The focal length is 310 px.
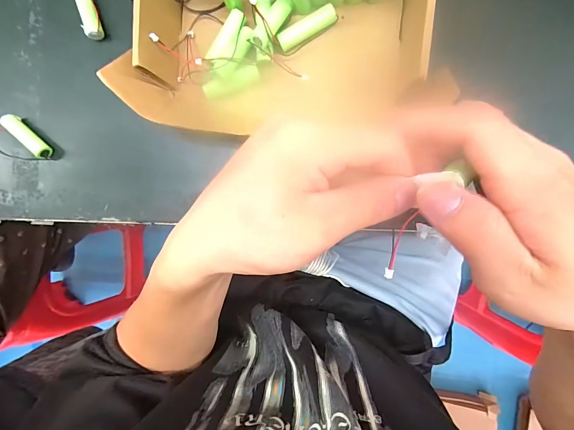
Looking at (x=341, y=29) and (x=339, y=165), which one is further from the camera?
(x=341, y=29)

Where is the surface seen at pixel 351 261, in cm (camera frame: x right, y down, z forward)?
(9.5, 7.0, 45.2)

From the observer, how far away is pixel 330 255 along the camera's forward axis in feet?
1.376

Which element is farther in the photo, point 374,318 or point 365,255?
point 365,255

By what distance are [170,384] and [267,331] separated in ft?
0.324

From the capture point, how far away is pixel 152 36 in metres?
0.236

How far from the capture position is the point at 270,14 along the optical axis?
248 mm

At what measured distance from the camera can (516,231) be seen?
12.5 cm

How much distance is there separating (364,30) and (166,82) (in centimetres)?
17.0

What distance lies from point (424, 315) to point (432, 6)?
366mm

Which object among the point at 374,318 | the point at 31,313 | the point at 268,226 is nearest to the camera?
the point at 268,226

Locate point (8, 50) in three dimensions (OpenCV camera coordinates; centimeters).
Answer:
(-27.1, -16.0, 30.1)

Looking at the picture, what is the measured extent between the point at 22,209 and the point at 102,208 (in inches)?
3.43

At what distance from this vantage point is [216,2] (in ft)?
0.880

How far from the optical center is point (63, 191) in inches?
11.76

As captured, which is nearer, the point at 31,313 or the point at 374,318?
the point at 374,318

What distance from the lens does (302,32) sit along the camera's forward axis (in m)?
0.251

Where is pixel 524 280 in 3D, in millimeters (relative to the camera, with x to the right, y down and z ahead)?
(98, 27, 126)

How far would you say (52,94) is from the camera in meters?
0.300

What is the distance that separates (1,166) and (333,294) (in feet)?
1.244

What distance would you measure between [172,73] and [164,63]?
0.039ft

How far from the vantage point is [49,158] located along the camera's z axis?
0.299m

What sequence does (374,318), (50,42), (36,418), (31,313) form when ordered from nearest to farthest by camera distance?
1. (36,418)
2. (50,42)
3. (374,318)
4. (31,313)
